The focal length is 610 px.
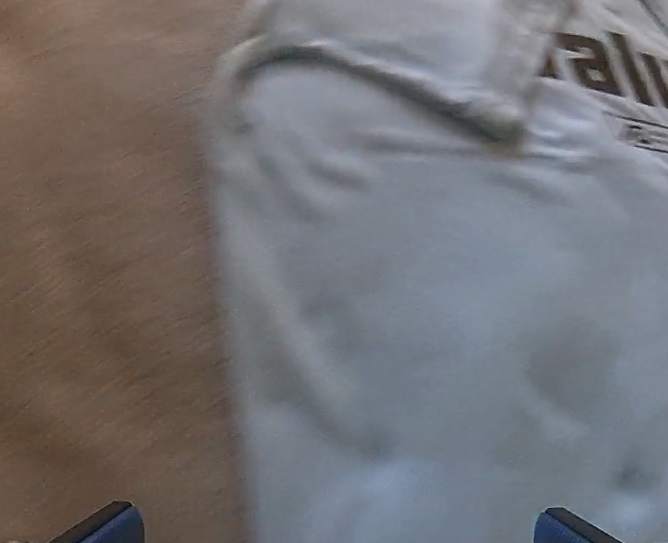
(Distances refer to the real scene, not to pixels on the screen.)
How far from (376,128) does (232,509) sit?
15.8 cm

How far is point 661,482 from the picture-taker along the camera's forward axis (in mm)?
213

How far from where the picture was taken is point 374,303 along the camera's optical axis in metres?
0.213

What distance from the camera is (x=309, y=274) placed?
0.693 feet

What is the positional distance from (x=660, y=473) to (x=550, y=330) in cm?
7.7

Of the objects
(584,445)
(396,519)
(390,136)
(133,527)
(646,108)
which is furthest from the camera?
(646,108)

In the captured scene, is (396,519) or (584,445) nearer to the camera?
(396,519)

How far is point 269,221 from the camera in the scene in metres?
0.216

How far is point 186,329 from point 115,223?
4.8cm

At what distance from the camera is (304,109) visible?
0.796ft

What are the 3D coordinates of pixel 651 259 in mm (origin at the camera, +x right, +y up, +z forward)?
(147, 10, 258)

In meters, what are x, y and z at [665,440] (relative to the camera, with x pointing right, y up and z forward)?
(0.140, -0.066, 0.221)

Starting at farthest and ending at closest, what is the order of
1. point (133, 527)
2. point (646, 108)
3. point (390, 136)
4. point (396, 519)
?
point (646, 108) > point (390, 136) > point (396, 519) > point (133, 527)

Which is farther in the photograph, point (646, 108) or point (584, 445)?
point (646, 108)

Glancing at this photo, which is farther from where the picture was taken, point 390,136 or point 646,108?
point 646,108

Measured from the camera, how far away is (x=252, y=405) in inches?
7.38

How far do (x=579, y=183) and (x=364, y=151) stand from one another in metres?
0.103

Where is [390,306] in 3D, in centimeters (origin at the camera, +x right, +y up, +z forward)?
(2.0, -1.2, 21.4)

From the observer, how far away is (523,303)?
0.228 m

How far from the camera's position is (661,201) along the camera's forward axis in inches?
10.88

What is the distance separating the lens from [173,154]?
0.223m

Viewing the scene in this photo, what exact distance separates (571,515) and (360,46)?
21.5 centimetres
